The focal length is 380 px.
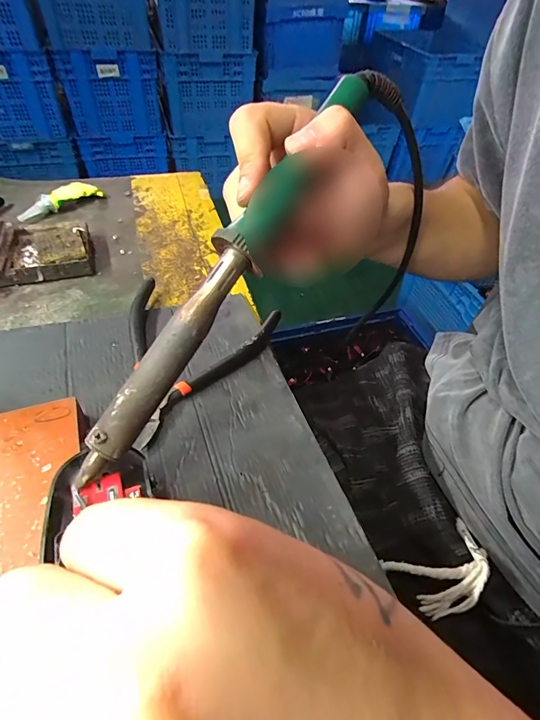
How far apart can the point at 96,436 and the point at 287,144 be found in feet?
0.572

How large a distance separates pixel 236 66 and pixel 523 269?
1754 mm

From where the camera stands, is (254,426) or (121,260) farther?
(121,260)

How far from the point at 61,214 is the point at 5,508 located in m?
0.338

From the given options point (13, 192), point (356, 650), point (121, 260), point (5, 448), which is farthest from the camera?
point (13, 192)

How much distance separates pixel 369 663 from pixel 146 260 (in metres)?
0.368

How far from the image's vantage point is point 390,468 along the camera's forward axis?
1.132ft

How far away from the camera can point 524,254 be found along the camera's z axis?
262 millimetres

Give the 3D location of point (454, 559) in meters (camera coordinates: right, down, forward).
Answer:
(0.131, 0.141, 0.271)

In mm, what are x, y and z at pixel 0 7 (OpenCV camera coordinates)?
(-846, -1108, 1204)

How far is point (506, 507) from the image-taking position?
0.273m

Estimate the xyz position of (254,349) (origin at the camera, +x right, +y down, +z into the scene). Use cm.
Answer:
(-1.2, -0.8, 28.9)

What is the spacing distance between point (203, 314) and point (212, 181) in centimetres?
187.3

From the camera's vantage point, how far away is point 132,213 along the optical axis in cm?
43.7

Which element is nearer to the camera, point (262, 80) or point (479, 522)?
point (479, 522)

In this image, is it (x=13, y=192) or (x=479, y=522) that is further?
(x=13, y=192)

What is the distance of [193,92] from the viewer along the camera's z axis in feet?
5.115

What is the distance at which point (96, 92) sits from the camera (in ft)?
4.881

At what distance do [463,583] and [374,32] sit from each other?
2.676 meters

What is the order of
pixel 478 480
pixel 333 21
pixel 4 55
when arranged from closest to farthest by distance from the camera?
pixel 478 480 → pixel 4 55 → pixel 333 21

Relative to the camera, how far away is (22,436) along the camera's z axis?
0.217m

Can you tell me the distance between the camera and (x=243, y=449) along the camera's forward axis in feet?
0.793

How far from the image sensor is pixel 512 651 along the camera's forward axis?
252 millimetres
